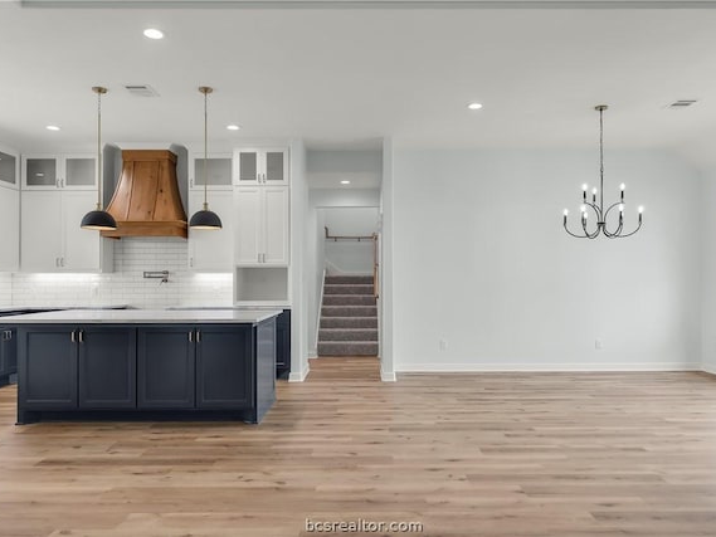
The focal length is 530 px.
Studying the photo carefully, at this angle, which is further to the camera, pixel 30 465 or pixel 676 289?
pixel 676 289

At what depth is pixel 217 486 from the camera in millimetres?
3142

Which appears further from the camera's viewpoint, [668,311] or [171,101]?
[668,311]

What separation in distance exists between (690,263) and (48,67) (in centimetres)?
761

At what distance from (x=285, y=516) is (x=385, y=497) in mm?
579

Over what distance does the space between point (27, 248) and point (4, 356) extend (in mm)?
1527

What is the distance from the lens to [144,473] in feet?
11.0

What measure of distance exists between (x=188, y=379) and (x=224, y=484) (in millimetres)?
1488

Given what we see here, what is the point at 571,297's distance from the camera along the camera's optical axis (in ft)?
23.0

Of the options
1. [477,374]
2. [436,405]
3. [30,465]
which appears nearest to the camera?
[30,465]

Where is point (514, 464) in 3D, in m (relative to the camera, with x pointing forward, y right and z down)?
(3.48, 1.03, 1.30)

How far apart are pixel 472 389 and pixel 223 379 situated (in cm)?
280

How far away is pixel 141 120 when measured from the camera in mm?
5772

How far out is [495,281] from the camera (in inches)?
276

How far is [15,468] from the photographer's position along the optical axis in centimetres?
345

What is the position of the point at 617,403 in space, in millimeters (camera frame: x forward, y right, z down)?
(5164, 2551, 1325)

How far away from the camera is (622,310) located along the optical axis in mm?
6978

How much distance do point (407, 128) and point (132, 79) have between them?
2922mm

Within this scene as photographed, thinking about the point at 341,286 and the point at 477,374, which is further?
the point at 341,286

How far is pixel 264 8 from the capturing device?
336cm

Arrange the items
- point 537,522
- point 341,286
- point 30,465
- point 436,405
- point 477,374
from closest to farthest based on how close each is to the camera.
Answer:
1. point 537,522
2. point 30,465
3. point 436,405
4. point 477,374
5. point 341,286

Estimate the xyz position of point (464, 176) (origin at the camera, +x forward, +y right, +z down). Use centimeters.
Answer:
(705, 143, -123)

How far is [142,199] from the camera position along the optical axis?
21.9ft
